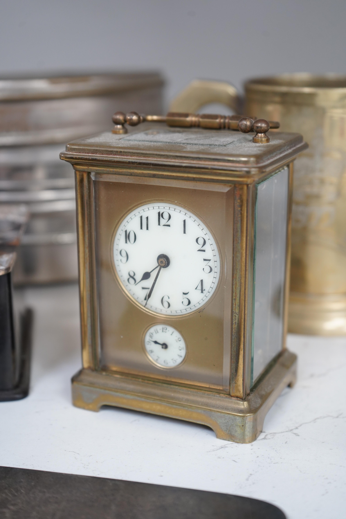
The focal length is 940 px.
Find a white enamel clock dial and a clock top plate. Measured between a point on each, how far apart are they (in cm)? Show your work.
White enamel clock dial: at (166, 259), depth ~ 40.2 cm
Clock top plate: at (186, 147), depth ~ 38.4 cm
Difference across the image ~ 4.6 cm
Depth difference = 40.2 - 38.4 = 1.8 cm
Distance = sqrt(difference across the image**2 + depth difference**2) = sqrt(4.6**2 + 1.8**2) = 4.9 cm
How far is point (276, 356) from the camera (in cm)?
44.1
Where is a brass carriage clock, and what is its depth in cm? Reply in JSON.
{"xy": [185, 268], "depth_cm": 40.0}
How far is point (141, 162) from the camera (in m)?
0.384
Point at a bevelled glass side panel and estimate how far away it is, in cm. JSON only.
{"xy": [270, 270], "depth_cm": 41.9}
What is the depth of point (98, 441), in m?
0.406
